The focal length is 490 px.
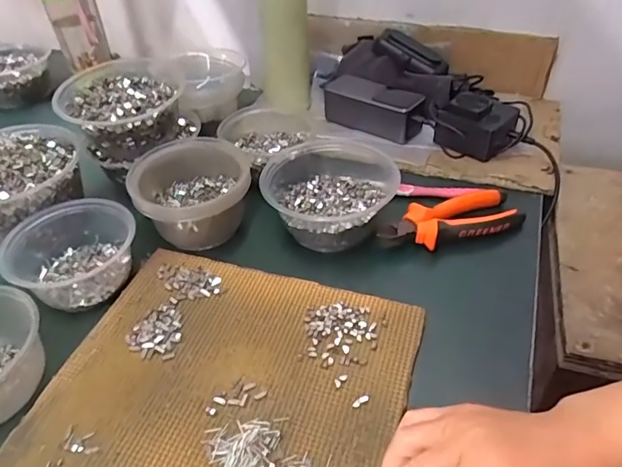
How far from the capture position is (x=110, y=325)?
423mm

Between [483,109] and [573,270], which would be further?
[483,109]

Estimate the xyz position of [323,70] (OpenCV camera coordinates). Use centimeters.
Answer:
(2.0, -25.4, 75.7)

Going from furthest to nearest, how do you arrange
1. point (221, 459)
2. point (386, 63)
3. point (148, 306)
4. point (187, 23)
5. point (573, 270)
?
point (187, 23) → point (386, 63) → point (573, 270) → point (148, 306) → point (221, 459)

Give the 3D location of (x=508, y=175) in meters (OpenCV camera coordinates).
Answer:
(0.223, -0.066, 0.550)

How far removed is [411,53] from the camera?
653mm

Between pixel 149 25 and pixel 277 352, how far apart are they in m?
0.755

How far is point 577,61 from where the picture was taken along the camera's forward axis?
585mm

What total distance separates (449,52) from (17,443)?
64.6 centimetres

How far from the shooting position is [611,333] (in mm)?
420

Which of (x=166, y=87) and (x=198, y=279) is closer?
(x=198, y=279)

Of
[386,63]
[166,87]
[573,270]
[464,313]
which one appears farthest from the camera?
[386,63]

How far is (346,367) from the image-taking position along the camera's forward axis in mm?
377

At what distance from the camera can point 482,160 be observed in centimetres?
57.8

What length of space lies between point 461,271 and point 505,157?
144 mm

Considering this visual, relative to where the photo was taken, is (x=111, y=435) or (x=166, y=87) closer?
(x=111, y=435)

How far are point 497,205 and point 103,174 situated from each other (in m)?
0.440

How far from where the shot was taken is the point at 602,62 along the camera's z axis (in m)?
0.585

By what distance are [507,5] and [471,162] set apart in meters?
0.334

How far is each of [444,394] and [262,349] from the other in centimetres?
32.6

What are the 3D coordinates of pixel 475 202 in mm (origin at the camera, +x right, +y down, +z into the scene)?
(172, -33, 511)

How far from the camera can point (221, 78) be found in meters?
0.674

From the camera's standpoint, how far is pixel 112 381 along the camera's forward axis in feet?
1.244
